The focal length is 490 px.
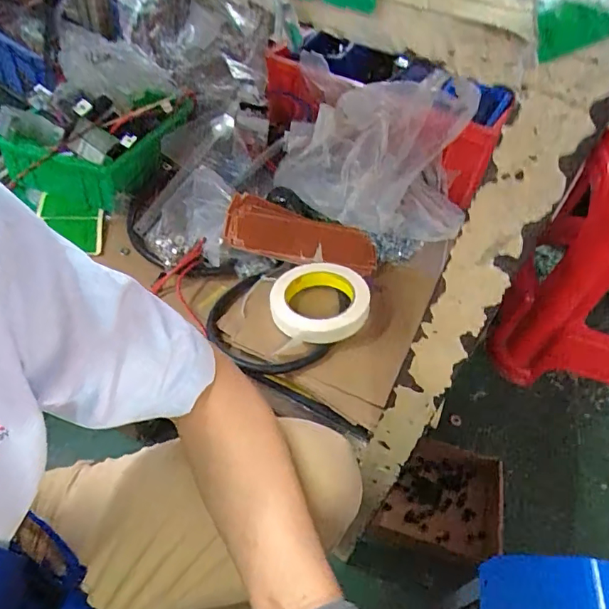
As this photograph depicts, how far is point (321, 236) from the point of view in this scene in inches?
24.58

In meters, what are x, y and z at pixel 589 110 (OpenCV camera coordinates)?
(0.124, -0.084, 0.211)

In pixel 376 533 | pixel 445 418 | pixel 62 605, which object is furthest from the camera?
pixel 445 418

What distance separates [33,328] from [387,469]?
371mm

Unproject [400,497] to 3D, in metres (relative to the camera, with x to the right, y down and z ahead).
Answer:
(0.161, 0.322, 0.812)

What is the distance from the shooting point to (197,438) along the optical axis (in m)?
0.352

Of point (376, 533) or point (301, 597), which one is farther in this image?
point (376, 533)

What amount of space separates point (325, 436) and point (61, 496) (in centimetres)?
24.6

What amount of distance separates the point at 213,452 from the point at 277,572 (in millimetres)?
90

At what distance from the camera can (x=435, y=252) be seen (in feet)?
2.109

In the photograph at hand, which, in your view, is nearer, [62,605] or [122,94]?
[62,605]

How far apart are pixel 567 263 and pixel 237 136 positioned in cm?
61.7

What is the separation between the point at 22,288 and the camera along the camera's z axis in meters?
0.228

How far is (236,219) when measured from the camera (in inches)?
23.57

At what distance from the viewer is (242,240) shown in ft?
1.901

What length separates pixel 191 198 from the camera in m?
0.626

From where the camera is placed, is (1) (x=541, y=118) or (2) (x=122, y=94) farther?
(2) (x=122, y=94)

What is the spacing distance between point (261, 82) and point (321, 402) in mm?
597

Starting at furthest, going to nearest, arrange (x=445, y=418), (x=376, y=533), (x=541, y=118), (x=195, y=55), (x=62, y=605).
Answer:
(x=445, y=418) > (x=195, y=55) > (x=376, y=533) > (x=62, y=605) > (x=541, y=118)

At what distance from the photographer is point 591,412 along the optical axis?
3.137 feet

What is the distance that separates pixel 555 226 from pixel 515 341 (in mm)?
288

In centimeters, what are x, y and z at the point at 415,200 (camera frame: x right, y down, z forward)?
(15.5, -14.6, 68.3)

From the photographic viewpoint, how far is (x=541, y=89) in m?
0.217
